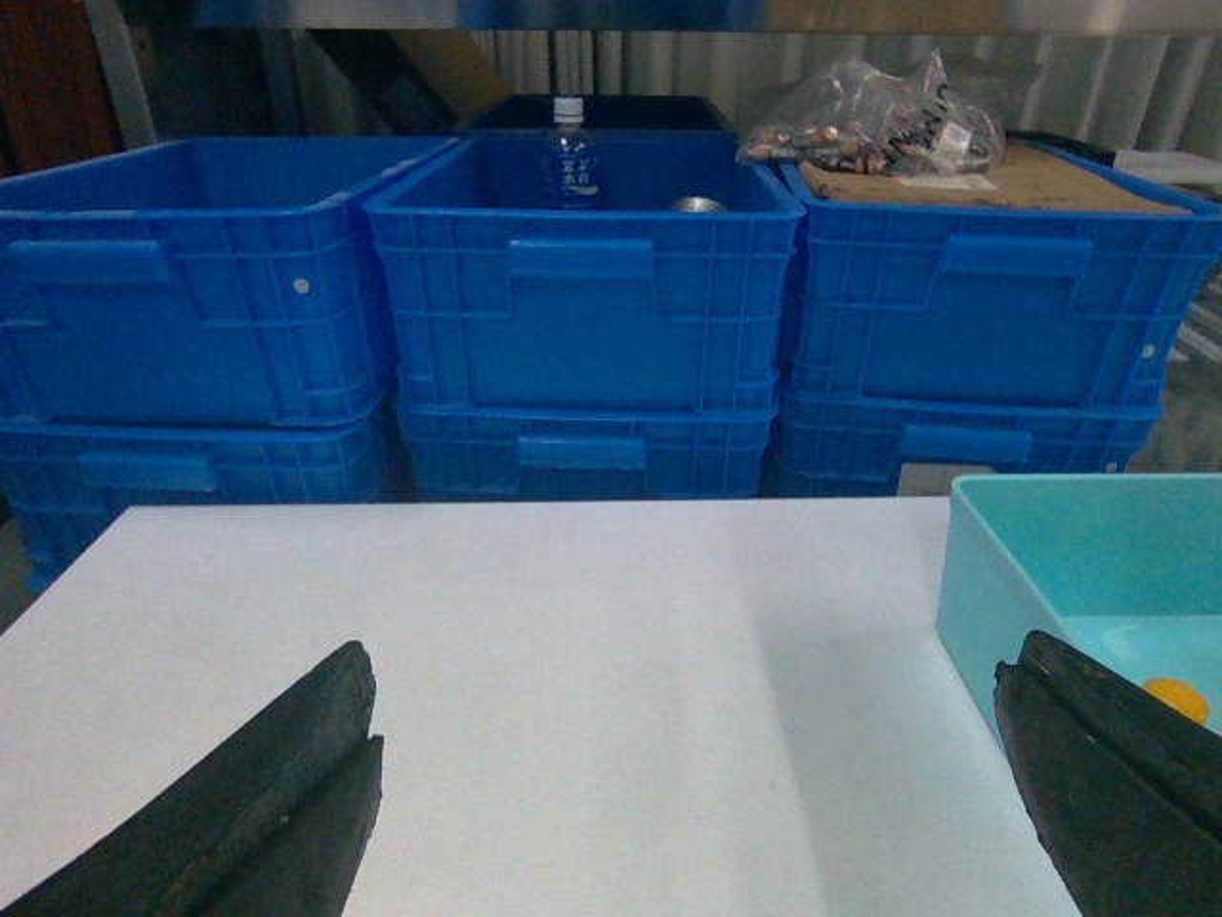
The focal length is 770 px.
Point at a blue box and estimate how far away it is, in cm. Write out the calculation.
Position in the image: (634, 304)
Endpoints: (386, 270), (783, 274)
Span in pixels = √((783 - 386)² + (274 - 270)²) = 397 px
Real span ≈ 28.9 cm
Depth = focal length · real span / span in pixels = 770 · 28.9 / 397 = 56.1 cm
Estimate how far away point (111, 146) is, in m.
0.868
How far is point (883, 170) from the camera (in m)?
0.733
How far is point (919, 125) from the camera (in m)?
0.748
